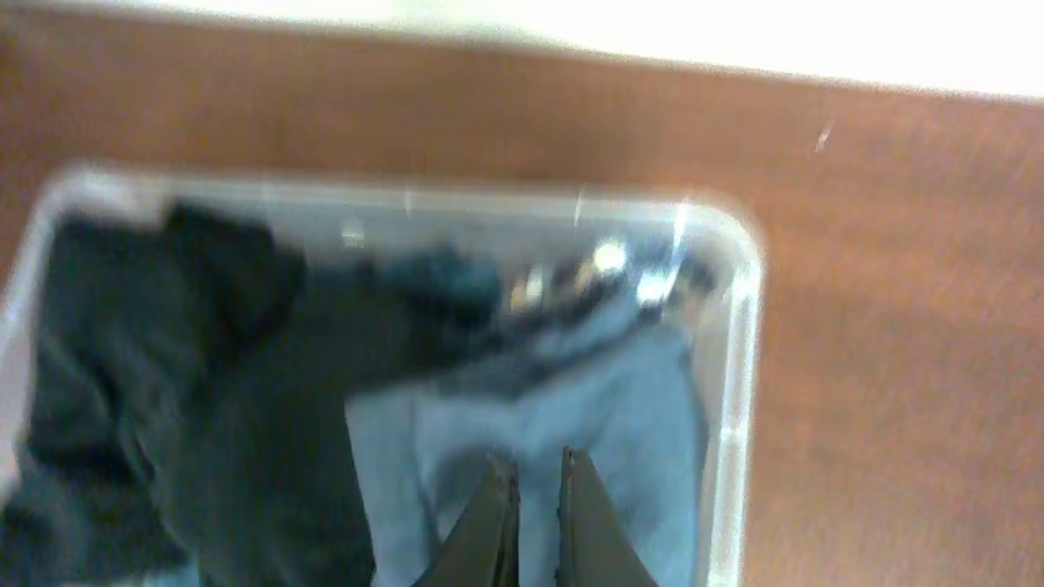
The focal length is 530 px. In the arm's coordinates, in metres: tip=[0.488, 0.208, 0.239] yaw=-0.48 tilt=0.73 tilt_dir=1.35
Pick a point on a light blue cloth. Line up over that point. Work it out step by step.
Light blue cloth: at (547, 414)
Going straight down, the gripper lands at: (606, 452)
Gap right in the image ≈ -0.015 m
Gap up in the image ≈ 0.017 m
Image right, in the arm's axes = (cos(yaw), sin(yaw)) = (cos(-0.48), sin(-0.48)) = (0.887, -0.462)
Image up, in the arm's axes = (-sin(yaw), cos(yaw)) = (0.462, 0.887)
Move = gap right × image right + gap up × image up = -0.015 × (0.887, -0.462) + 0.017 × (0.462, 0.887) = (-0.005, 0.022) m
Goal = tip + move = (0.488, 0.208) + (-0.005, 0.022) = (0.483, 0.230) m
Distance to move = √((-0.005)² + 0.022²) = 0.023 m
Lined up before moving (within 0.02 m)? 0.023 ≥ 0.02, so no
